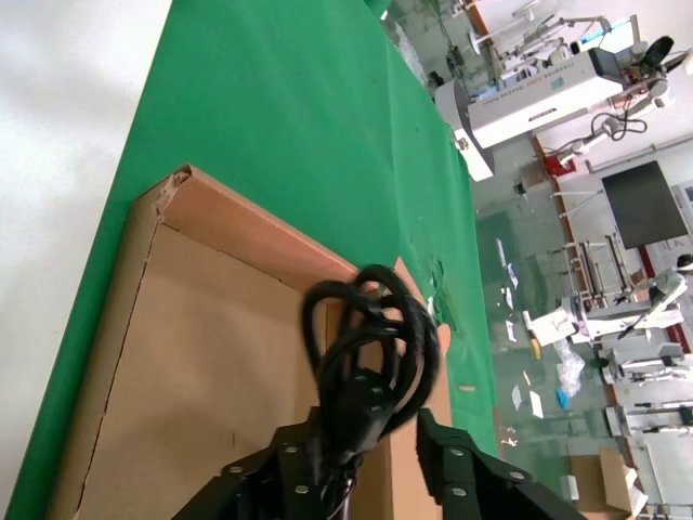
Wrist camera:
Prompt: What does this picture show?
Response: It shows a black gripper holding a bundled black cable over an open, empty-looking cardboard box on a green surface, with a cluttered robotics workspace in the background.

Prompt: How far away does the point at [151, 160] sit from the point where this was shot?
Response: ~24.9 cm

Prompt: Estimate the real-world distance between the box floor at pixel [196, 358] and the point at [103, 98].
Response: ~15.3 cm

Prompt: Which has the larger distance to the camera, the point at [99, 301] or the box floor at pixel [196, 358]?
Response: the box floor at pixel [196, 358]

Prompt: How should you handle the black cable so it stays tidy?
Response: Keep a firm hold around the bundled coils and move it slowly so the loops don't snag on the cardboard edges.

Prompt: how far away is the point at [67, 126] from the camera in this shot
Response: ~20.9 cm

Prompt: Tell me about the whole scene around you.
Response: Your black gripper is holding a coiled black cable over an open cardboard box on a green surface, with a pale surface beside it. Beyond that is a room with a shiny greenish floor, white robotic equipment, a dark screen and another cardboard box. Small pieces of white litter are scattered on the floor.

